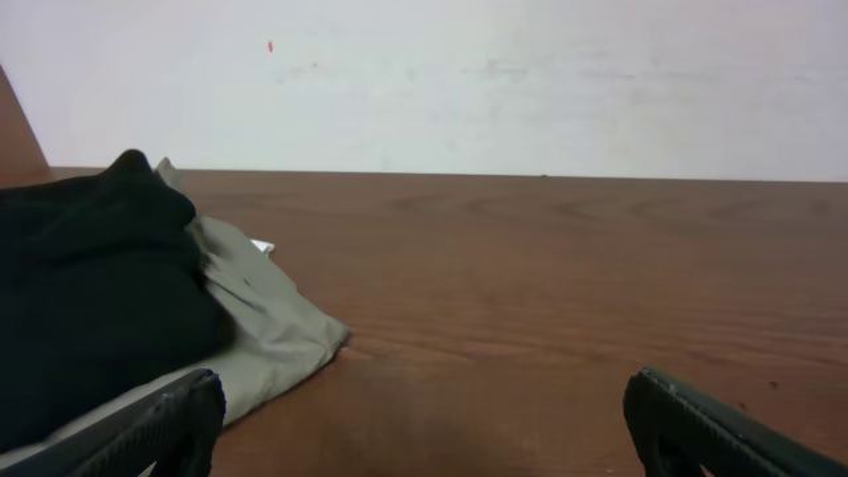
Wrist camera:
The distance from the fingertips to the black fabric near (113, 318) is 22.8 cm.
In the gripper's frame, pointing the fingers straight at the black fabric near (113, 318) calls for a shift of 17.6 cm left and 7.4 cm down.
